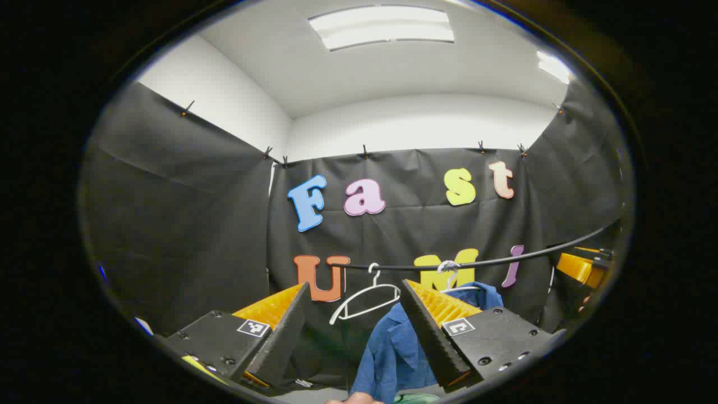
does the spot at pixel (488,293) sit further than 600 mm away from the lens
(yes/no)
No.
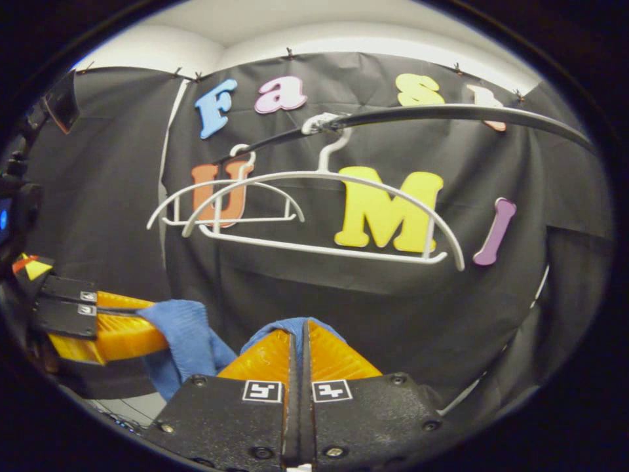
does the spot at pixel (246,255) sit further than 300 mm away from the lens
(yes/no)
Yes.
